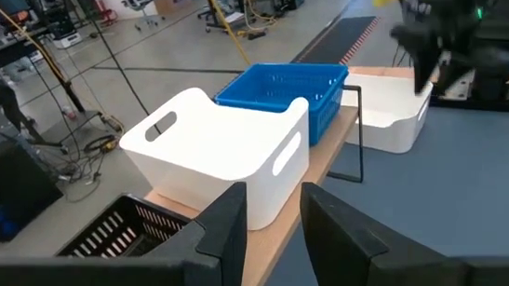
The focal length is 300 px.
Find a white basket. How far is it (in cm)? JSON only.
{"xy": [226, 145], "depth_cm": 42.2}
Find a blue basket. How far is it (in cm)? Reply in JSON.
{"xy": [272, 84], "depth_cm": 48.0}
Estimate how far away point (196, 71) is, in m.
3.378
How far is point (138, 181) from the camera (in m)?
2.136
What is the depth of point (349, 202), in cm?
48.8
